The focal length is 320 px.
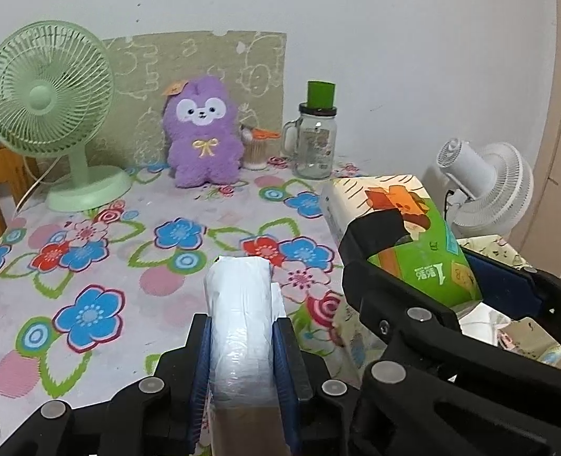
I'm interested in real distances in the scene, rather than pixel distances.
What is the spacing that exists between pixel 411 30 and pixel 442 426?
0.870 metres

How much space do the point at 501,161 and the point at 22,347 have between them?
3.390 feet

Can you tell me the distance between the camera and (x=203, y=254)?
1.335 ft

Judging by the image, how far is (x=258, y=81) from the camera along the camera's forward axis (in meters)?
0.645

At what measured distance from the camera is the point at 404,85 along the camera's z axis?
0.735 m

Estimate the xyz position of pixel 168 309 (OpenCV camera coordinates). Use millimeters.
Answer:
(-117, 86, 321)

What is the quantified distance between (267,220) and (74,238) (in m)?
0.293

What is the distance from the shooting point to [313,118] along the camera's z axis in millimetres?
577

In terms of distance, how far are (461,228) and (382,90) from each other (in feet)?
1.361

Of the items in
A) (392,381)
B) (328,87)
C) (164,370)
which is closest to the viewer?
(392,381)

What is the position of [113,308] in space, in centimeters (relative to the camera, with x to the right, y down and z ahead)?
(-17.9, 8.8, 31.0)

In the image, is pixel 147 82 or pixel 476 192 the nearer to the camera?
pixel 147 82

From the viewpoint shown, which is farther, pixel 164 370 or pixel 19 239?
pixel 19 239

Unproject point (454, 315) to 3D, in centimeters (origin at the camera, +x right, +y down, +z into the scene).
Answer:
(5.1, 2.4, 8.2)

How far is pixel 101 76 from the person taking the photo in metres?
0.376

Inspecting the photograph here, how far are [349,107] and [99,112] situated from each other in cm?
55.3

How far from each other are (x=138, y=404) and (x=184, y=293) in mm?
290

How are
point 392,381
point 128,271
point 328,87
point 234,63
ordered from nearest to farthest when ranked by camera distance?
1. point 392,381
2. point 128,271
3. point 328,87
4. point 234,63

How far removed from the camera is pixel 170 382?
7.8cm

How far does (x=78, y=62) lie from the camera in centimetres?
34.0

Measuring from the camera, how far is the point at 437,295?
0.375 ft

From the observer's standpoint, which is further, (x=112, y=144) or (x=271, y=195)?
(x=112, y=144)

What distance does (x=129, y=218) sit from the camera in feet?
1.533
